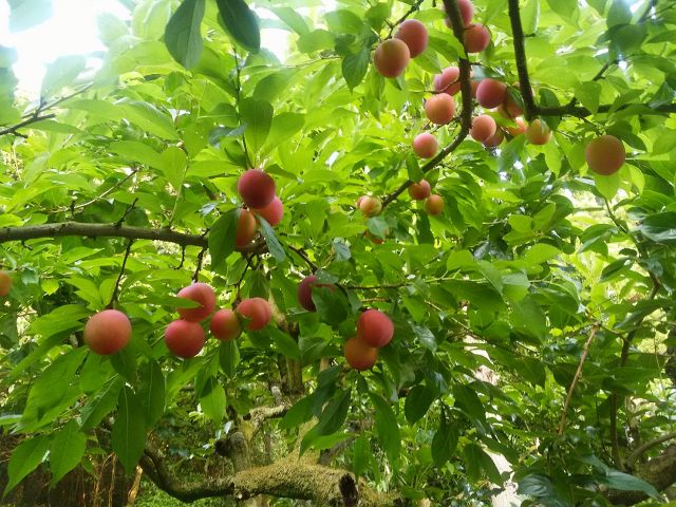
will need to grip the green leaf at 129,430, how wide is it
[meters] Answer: 0.033 meters
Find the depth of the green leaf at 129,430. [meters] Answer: 0.673 meters
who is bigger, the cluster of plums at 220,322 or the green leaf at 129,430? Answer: The cluster of plums
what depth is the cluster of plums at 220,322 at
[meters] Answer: 0.676 meters
